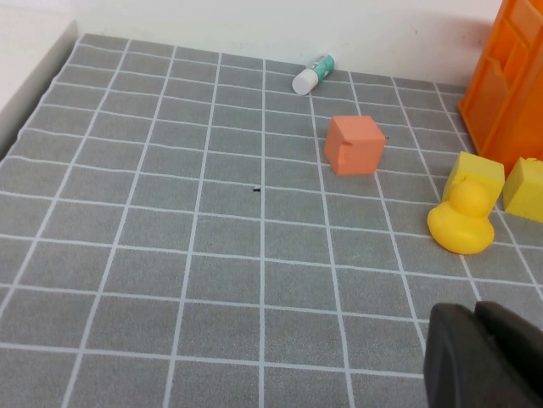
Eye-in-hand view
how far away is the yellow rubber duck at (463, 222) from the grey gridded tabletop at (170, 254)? Going straight from the grey gridded tabletop to the yellow rubber duck covers 0.214 m.
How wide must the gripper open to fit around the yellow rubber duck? To fit around the yellow rubber duck, the fingers should spread 0.049 m.
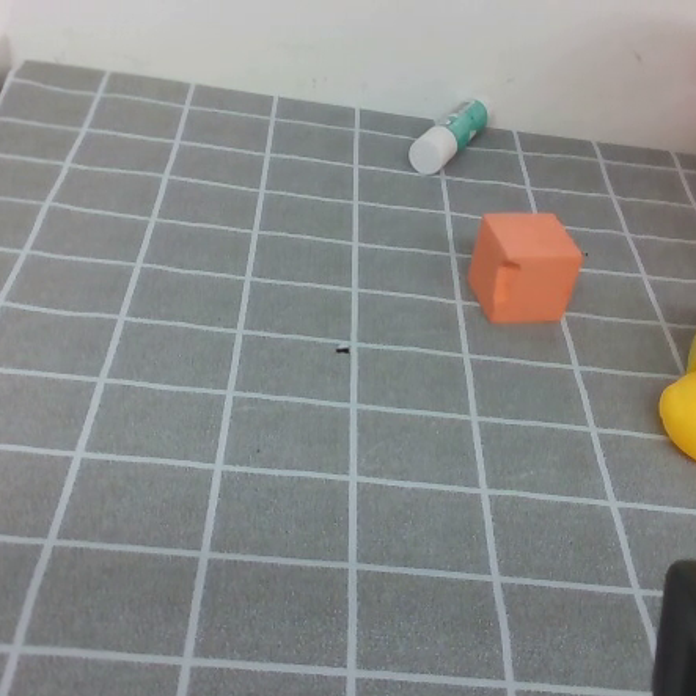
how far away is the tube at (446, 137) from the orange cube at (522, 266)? Going straight from the orange cube to the tube covers 0.146 m.
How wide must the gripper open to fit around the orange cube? To fit around the orange cube, the fingers should spread 0.052 m.
